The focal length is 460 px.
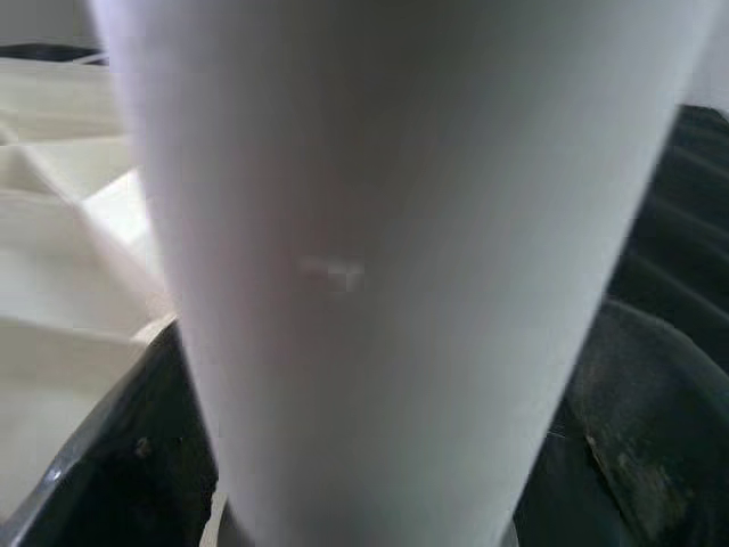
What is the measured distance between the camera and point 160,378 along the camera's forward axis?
2.51 inches

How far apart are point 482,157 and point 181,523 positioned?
63mm

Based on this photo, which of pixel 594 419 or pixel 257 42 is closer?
pixel 257 42

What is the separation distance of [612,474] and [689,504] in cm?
1.1

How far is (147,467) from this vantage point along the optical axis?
60mm

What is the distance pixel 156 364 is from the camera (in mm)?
66

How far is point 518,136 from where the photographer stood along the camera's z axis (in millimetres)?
48

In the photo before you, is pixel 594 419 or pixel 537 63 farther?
pixel 594 419

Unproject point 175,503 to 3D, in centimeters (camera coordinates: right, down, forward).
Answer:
(-2.6, 3.2, 6.4)

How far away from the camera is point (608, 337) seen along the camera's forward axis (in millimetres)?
70

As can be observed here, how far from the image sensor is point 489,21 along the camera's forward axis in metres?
0.043

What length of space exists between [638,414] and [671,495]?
0.010 metres

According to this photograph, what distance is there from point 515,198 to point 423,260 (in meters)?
0.012

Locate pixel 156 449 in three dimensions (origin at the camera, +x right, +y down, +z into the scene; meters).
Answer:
(-0.028, 0.024, 0.061)

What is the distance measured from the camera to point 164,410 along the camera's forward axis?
0.062 meters

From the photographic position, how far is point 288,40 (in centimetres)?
4.6

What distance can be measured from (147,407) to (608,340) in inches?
2.62

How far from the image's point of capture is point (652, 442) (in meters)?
0.061

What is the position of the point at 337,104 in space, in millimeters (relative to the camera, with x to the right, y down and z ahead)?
(-3, -16, 45)

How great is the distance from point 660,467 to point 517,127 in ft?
0.158
